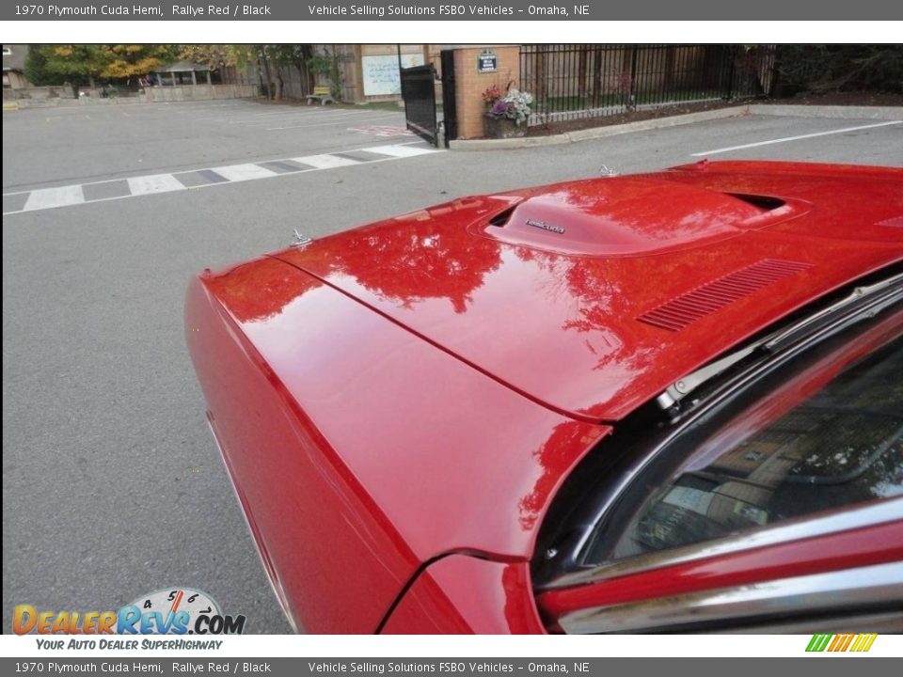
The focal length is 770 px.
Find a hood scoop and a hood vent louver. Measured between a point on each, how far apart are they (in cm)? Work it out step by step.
Hood scoop: pixel (629, 218), depth ≈ 161.3 cm
Hood vent louver: pixel (720, 294), depth ≈ 127.9 cm
Offset across the image ≈ 19.2 cm
Depth offset = 161.3 - 127.9 = 33.4 cm
Distance = √(offset across the image² + depth offset²) = √(19.2² + 33.4²) = 38.5 cm
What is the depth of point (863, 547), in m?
0.868
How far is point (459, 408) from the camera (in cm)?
115.0
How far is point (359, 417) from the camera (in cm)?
119.3
